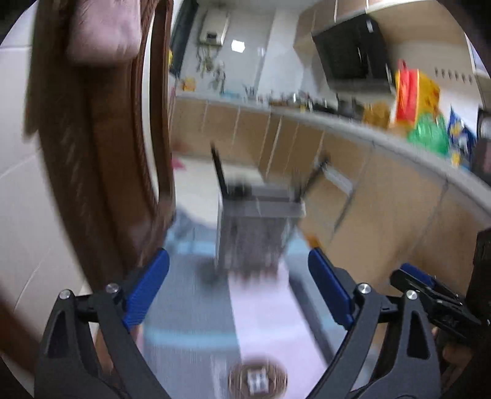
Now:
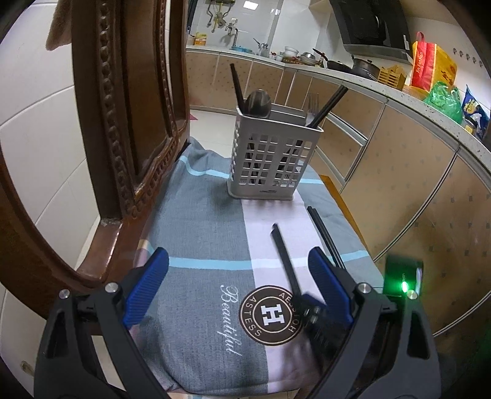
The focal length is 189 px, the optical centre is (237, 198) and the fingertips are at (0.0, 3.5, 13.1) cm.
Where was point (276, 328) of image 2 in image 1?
[261, 396]
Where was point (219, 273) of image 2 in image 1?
[207, 348]
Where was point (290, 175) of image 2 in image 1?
[274, 251]
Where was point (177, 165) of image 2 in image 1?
[165, 244]
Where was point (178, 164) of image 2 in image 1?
[165, 243]
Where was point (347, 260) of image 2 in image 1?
[329, 329]
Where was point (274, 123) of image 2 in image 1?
[256, 209]
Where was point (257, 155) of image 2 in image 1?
[240, 238]
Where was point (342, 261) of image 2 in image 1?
[325, 330]
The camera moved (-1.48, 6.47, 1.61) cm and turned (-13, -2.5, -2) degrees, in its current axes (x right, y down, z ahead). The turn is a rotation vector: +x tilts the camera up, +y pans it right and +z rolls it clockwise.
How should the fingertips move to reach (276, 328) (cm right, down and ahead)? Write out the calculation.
In image 1: (261, 396)
Lens distortion: too large to triangulate
Depth ≈ 18.1 cm
Right of the camera ≈ 4.6 cm
Down from the camera ≈ 15.5 cm
From the fingertips = (right, down, depth) - fingertips = (4.6, 15.5, 18.1) - (0.0, 3.5, 13.1) = (4.6, 12.0, 5.0) cm
Between the fingers? no
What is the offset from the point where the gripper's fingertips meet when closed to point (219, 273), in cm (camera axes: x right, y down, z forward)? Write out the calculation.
In image 1: (207, 348)
Lens distortion: too large to triangulate
Depth ≈ 23.1 cm
Right of the camera ≈ -2.4 cm
Down from the camera ≈ 9.8 cm
From the fingertips = (right, down, depth) - fingertips = (-2.4, 9.8, 23.1) - (0.0, 3.5, 13.1) = (-2.4, 6.3, 10.0) cm
Between the fingers? no
